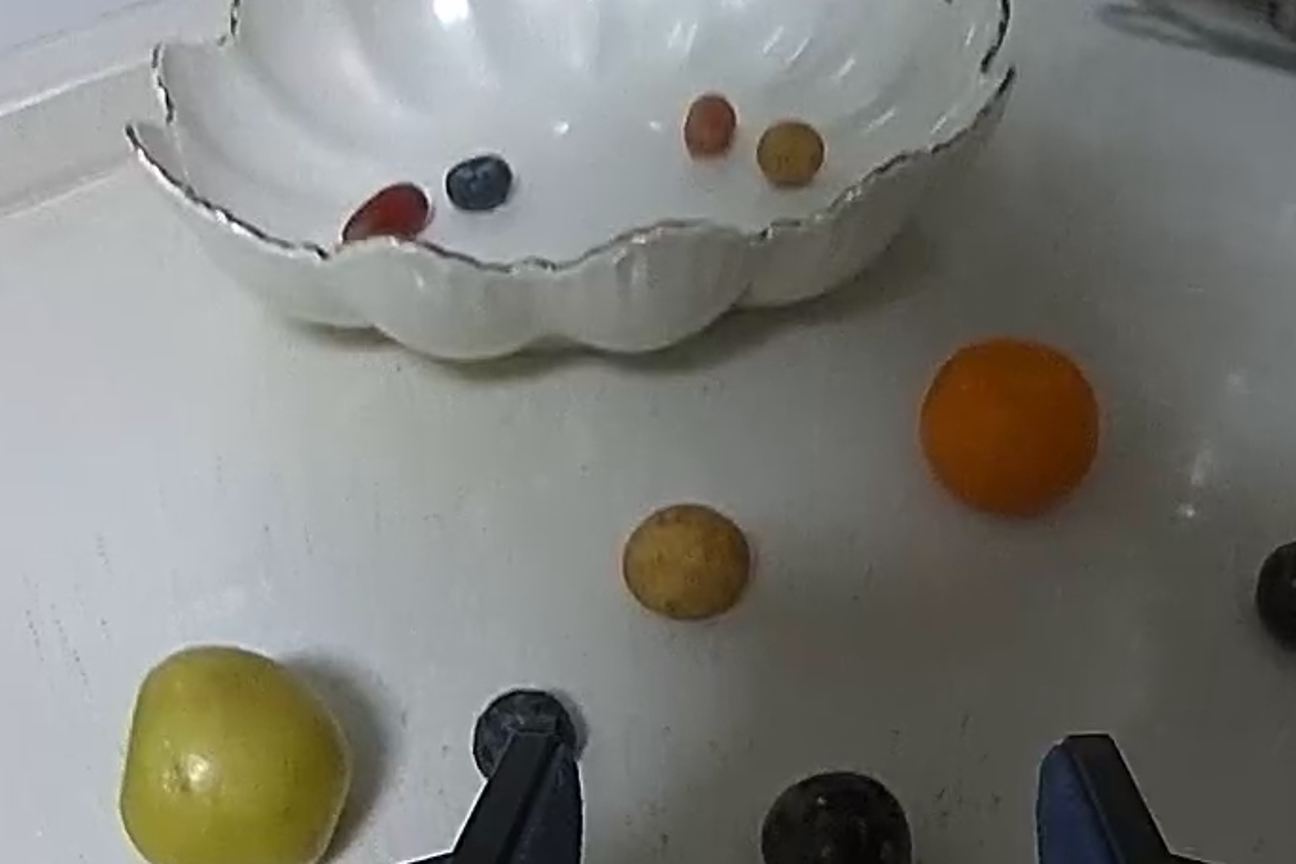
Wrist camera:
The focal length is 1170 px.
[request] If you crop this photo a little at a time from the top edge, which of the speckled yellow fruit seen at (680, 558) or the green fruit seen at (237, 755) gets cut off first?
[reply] The speckled yellow fruit.
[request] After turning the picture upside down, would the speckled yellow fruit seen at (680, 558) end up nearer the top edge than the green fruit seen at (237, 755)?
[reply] No.
